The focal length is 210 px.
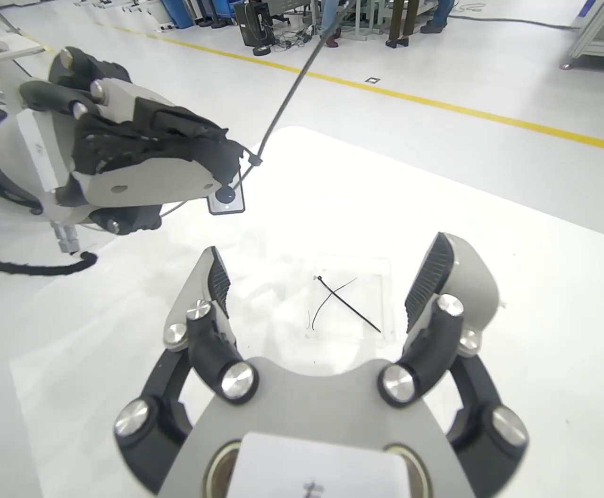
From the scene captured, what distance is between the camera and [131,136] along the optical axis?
7.2 cm

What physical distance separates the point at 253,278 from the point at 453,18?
4.611m

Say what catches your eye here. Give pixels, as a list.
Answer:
- clear shallow tray (377,269)
- zip tie (288,99)

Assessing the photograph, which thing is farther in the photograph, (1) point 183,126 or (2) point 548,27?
(2) point 548,27

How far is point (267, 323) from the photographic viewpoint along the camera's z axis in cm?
26.2

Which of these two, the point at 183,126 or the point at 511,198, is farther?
the point at 511,198

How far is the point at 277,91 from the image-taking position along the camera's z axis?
2.248 meters

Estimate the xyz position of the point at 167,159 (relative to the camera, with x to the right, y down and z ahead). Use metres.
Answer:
(-0.060, -0.029, 0.082)

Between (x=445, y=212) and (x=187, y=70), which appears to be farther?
(x=187, y=70)

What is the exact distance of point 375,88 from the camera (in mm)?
2097

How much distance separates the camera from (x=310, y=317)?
26.2 centimetres

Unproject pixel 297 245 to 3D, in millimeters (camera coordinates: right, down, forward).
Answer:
(-34, 20, 326)

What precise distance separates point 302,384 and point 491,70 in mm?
3077

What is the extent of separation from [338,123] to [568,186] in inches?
61.67

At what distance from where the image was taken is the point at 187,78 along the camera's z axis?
2628 mm

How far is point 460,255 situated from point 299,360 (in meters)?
0.220

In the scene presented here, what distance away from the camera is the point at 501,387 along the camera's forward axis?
0.210 metres

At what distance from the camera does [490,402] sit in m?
0.062
